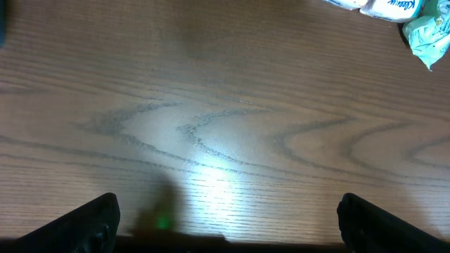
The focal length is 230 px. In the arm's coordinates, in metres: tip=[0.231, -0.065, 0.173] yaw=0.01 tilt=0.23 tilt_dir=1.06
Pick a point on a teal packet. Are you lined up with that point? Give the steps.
Teal packet: at (427, 30)
Where the gripper would land: (207, 116)
Error right in the image ≈ 0.236 m
Error up in the image ≈ 0.100 m
Image right, in the arm's axes = (cos(yaw), sin(yaw)) = (cos(0.01), sin(0.01)) = (1.000, 0.010)
Image up, in the arm's axes = (-sin(yaw), cos(yaw)) = (-0.010, 1.000)
Move = error right * image right + error up * image up = 0.236 * (1.000, 0.010) + 0.100 * (-0.010, 1.000) = (0.235, 0.102) m
New position = tip + move = (0.231, -0.065) + (0.235, 0.102) = (0.466, 0.037) m
Distance to move = sqrt(0.235^2 + 0.102^2) = 0.256 m
Lined up (within 0.02 m)? 0.256 >= 0.02, so no
